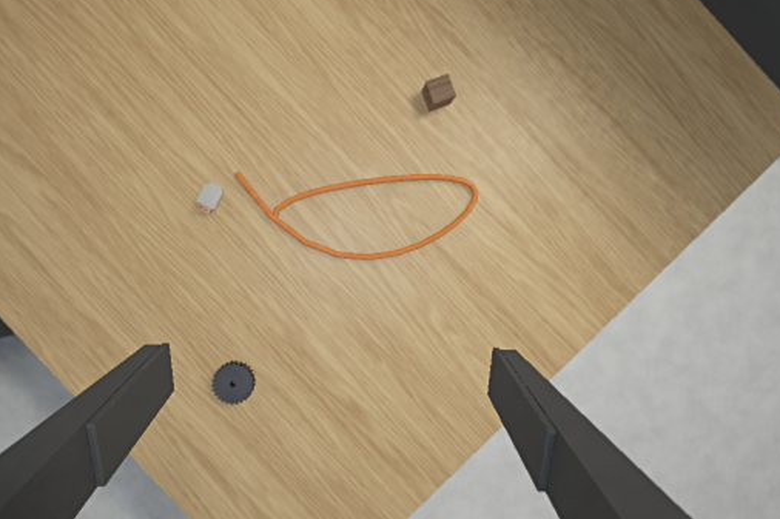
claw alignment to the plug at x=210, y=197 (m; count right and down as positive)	(-0.136, -0.012)
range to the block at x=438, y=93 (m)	0.399
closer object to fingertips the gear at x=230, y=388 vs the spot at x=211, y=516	gear at x=230, y=388
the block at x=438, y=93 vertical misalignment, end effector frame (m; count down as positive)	-0.112
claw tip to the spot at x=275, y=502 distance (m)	0.365
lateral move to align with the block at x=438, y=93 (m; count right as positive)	+0.089
